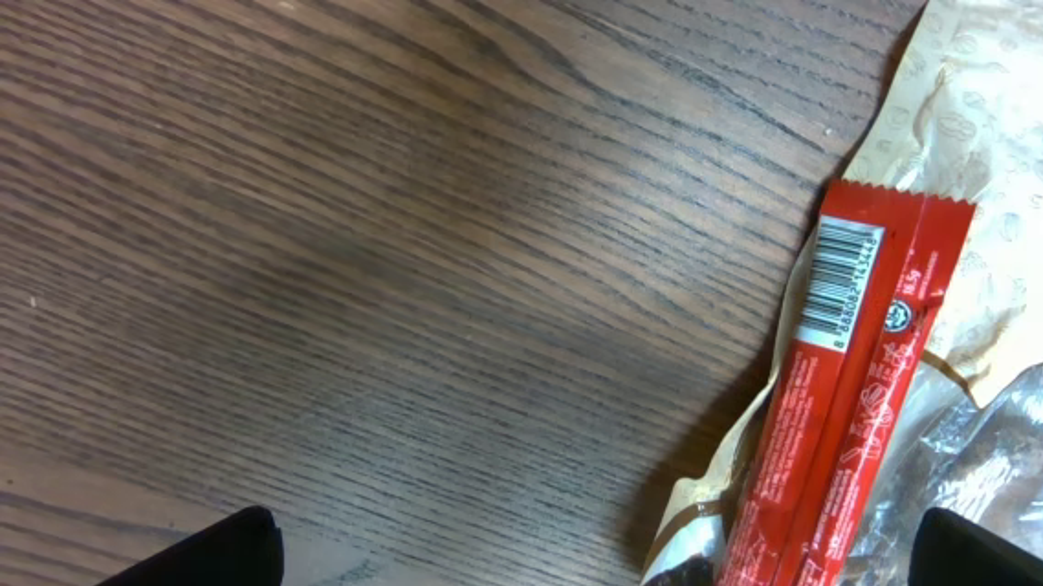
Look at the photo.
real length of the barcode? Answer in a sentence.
I'd guess 3.2 centimeters.
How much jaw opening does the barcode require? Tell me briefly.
1.3 centimeters
